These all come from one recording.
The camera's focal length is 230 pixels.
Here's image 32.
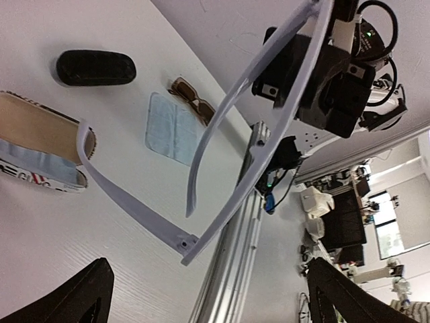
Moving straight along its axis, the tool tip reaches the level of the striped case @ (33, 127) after 160 mm.
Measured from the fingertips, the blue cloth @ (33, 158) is 265 mm away.
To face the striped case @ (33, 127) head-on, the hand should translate 221 mm to the left and 23 mm up.
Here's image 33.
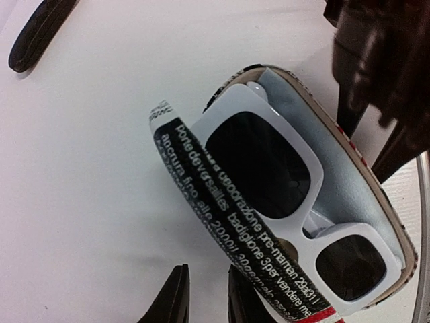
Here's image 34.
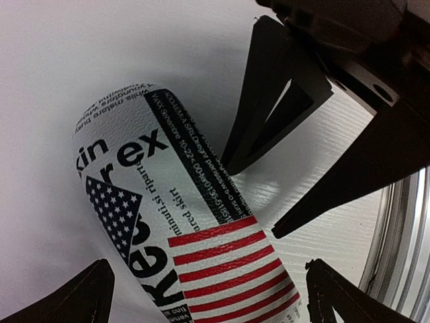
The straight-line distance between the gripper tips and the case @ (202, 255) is 16 mm.
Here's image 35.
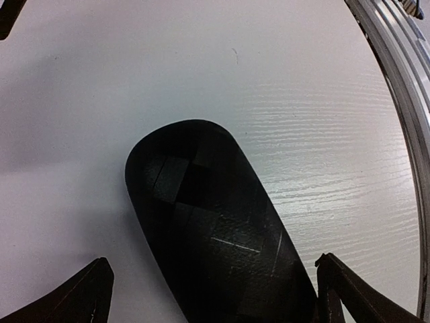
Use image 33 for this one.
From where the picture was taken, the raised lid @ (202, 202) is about 63 mm away.
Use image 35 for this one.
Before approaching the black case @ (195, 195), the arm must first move 5 mm to the left and 31 mm up.
